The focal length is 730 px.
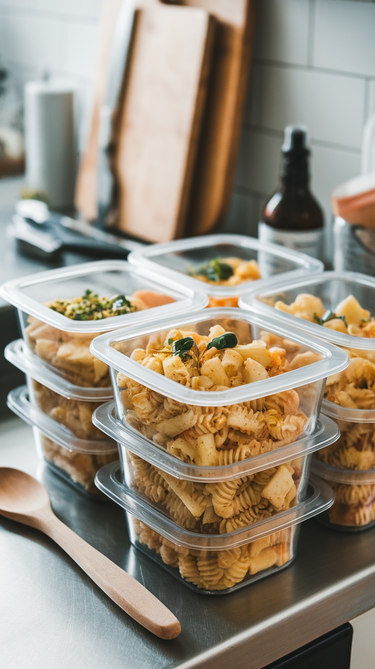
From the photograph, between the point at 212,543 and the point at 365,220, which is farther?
the point at 365,220

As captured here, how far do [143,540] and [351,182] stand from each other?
581 mm

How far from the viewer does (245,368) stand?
619 millimetres

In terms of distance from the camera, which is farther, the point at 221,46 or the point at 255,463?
the point at 221,46

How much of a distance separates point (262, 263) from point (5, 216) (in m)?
0.80

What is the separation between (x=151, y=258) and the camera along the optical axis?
0.97 metres

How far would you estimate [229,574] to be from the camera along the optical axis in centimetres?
63

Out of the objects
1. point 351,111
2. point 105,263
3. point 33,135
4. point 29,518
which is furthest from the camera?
point 33,135

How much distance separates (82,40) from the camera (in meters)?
1.73

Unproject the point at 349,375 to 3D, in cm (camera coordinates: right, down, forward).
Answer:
(15, 4, 67)

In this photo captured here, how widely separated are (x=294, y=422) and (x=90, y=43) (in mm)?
1367

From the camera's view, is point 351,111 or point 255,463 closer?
point 255,463

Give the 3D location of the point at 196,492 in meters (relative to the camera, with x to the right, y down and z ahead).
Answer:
(0.01, 0.13, 0.60)

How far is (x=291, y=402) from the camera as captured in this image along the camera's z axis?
0.60 m

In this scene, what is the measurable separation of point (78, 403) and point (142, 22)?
0.92 m

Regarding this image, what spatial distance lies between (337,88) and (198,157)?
0.29 metres

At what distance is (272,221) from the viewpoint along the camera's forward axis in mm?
1065

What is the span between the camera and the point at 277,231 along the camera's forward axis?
1.05 m

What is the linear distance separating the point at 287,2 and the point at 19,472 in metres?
0.90

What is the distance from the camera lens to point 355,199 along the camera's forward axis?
959mm

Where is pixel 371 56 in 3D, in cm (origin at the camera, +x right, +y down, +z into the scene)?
(28, -42, 110)

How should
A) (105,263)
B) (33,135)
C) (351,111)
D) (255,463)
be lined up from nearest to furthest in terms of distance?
(255,463) < (105,263) < (351,111) < (33,135)

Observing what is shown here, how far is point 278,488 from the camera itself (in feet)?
2.02
